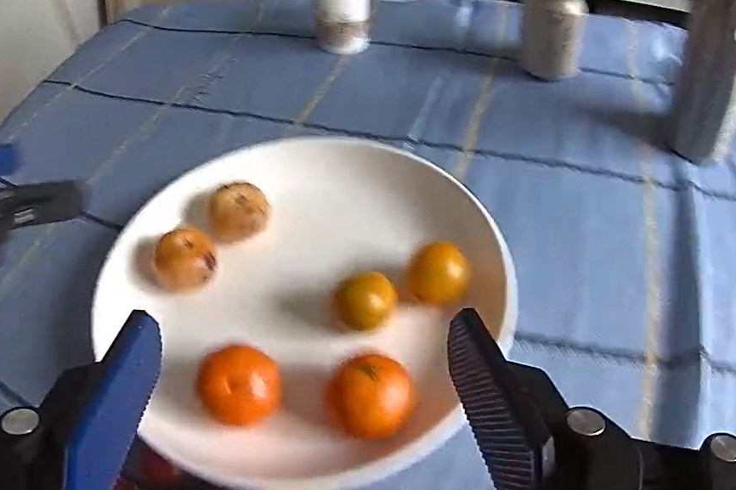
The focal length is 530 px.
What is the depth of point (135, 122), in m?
0.525
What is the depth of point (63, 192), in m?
0.217
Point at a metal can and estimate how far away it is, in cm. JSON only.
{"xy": [556, 13], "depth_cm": 42.7}
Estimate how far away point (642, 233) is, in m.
0.325
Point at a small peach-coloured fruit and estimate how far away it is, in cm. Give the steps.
Position in the image: (183, 258)
Endpoints: (179, 227), (189, 290)
Size in pixels = sqrt((189 - 179)^2 + (290 - 227)^2) = 64 px
Real size ≈ 4.1 cm
Distance = focal length * real size / size in pixels = 530 * 4.1 / 64 = 34.0 cm
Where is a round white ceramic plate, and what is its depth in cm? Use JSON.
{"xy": [353, 205], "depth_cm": 37.7}
